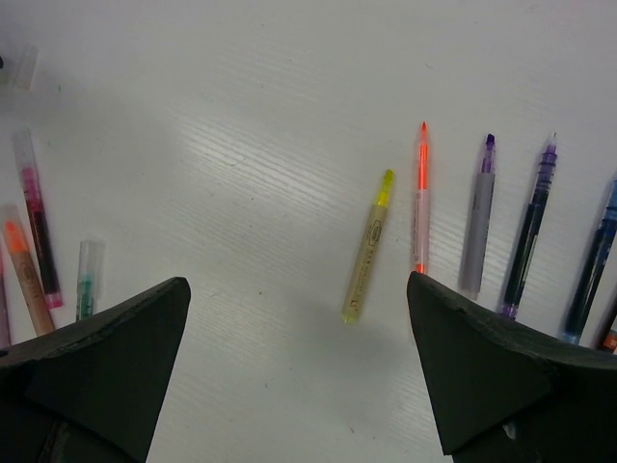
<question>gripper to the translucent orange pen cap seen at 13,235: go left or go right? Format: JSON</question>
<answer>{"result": "left"}</answer>
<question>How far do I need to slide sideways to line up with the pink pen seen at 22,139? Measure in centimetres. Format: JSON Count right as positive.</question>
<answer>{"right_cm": -22.1}</answer>
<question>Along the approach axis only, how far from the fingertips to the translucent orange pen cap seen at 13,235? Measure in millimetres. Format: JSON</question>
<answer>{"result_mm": 108}</answer>
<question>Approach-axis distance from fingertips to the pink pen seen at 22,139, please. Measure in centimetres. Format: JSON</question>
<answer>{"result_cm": 16.9}</answer>
